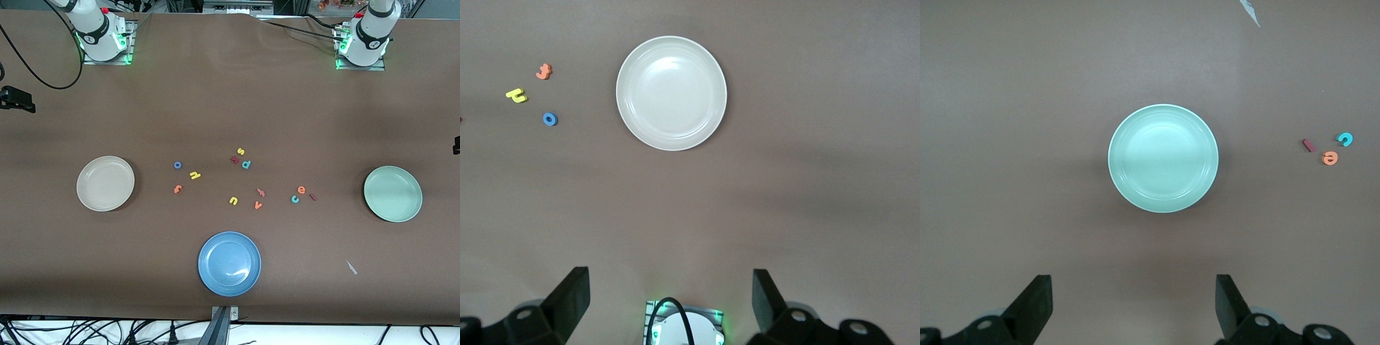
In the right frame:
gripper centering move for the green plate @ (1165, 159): 0.033 metres right and 0.061 metres up
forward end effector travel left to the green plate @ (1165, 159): 0.359 metres
